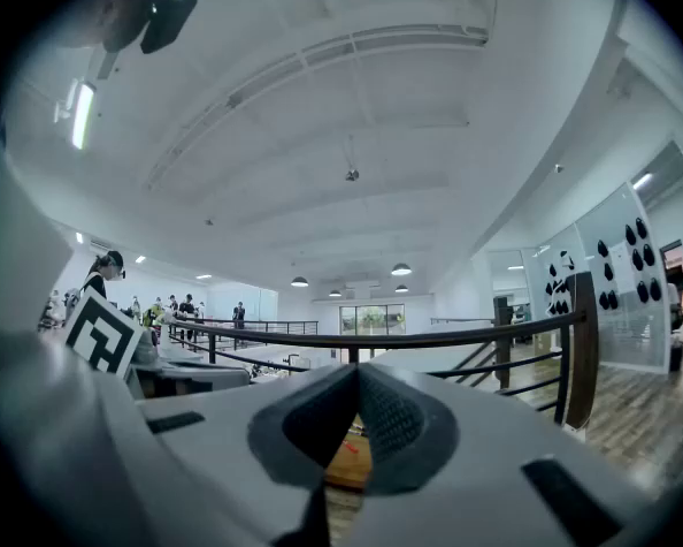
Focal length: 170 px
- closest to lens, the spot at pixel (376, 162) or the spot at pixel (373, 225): The spot at pixel (376, 162)
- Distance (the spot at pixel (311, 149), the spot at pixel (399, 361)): 3.45 m
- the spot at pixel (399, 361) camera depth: 2.09 m
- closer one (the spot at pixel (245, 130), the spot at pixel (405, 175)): The spot at pixel (245, 130)
